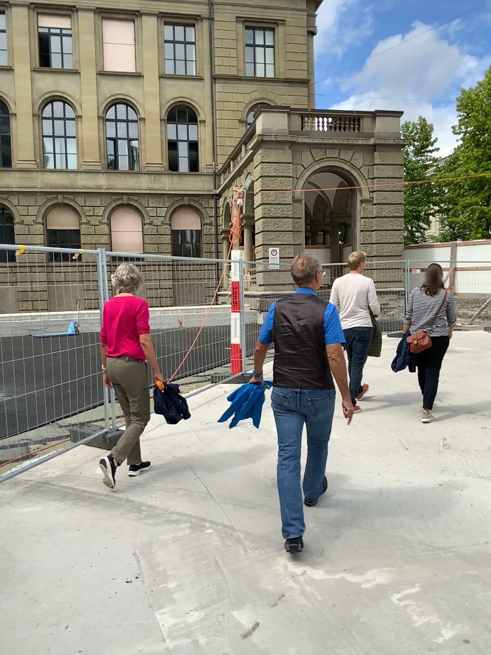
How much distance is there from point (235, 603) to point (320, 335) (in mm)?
1484

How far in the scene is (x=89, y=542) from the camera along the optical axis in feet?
11.0

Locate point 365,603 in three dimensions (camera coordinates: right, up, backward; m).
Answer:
(0.57, -1.32, -2.59)

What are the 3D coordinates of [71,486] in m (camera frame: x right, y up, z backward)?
(-1.41, -1.29, -4.39)

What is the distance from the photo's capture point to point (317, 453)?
3637 mm

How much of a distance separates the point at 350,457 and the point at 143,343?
201cm

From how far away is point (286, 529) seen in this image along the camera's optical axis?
3062 mm

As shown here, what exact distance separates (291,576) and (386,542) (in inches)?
25.7

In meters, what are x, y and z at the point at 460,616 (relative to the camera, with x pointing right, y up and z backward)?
(0.96, -1.31, -2.45)

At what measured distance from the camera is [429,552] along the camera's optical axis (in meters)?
3.03

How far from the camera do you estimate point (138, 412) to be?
173 inches

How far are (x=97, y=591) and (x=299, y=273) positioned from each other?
2.05m

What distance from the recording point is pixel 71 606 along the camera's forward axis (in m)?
2.70

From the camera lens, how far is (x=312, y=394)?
3.20 meters

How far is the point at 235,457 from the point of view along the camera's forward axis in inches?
189

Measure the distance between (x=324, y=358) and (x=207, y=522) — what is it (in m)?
1.35

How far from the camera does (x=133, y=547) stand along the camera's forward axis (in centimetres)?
326
